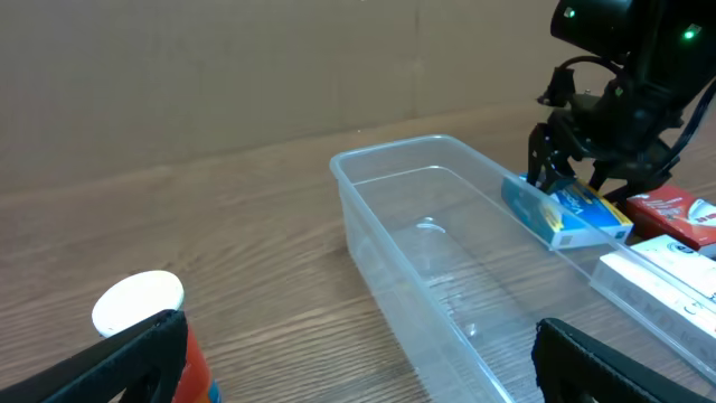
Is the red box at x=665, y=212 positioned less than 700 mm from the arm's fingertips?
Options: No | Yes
Yes
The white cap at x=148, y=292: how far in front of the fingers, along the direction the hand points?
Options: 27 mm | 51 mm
51 mm
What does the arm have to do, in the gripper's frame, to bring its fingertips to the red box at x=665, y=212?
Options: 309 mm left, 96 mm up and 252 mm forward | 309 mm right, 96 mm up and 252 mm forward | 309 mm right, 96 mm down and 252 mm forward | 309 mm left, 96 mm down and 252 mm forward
309 mm right, 96 mm down and 252 mm forward
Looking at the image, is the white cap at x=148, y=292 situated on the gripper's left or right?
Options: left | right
left
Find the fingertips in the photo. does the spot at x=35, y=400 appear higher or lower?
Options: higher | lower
lower
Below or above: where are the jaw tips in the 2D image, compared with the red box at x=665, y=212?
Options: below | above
below
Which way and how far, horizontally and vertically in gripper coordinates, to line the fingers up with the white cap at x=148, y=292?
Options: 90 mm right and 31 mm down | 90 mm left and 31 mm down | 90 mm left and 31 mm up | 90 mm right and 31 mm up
90 mm left and 31 mm down
